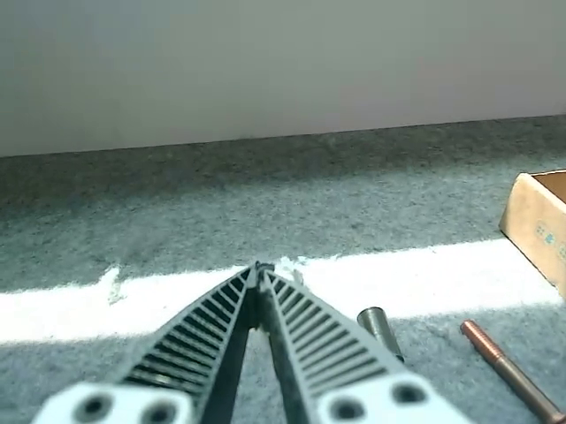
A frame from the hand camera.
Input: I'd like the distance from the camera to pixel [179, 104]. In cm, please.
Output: About 42.4 cm.
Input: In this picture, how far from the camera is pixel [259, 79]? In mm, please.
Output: About 420 mm.
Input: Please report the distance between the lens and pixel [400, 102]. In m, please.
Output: About 0.456 m.
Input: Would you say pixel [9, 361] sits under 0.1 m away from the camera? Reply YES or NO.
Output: NO.
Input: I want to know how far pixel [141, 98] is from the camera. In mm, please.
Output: About 415 mm.
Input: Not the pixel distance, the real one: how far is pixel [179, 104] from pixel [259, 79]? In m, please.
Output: About 0.089 m.
